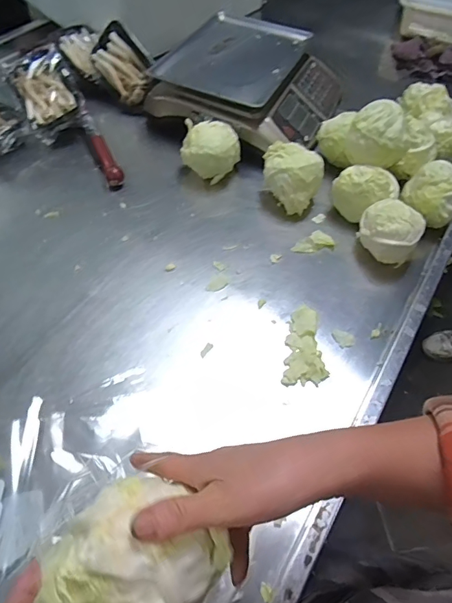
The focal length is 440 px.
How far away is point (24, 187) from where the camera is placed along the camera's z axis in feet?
2.640

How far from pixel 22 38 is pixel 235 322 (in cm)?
95.0

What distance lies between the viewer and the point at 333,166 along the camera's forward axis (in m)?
0.845

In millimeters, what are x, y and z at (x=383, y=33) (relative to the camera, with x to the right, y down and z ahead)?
(434, -740, 1211)

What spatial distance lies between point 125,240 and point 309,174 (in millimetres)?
328

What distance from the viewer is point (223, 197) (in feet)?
2.662

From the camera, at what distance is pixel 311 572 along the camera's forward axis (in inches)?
17.63

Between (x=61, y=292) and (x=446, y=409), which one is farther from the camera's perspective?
(x=61, y=292)

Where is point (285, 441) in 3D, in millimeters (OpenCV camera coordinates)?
(40, 93, 292)

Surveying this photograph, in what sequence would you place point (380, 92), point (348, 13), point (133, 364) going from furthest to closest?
point (348, 13), point (380, 92), point (133, 364)

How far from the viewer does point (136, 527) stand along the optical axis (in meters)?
0.252

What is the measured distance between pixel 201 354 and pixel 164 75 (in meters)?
0.560

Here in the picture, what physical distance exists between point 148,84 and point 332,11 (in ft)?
2.343

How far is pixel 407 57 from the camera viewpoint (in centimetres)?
107.7

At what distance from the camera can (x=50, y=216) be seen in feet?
2.490

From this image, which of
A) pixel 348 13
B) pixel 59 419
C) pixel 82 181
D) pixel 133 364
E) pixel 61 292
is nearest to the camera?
pixel 59 419

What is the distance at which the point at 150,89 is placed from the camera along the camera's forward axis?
35.18 inches

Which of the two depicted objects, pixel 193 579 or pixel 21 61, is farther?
pixel 21 61

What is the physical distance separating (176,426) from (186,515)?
30.9cm

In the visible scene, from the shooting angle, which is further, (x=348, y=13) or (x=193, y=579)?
(x=348, y=13)

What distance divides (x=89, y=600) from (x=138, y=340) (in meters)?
0.400

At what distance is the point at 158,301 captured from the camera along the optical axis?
0.673 m

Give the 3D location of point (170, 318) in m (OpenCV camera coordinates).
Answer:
(-0.083, 0.025, 0.657)
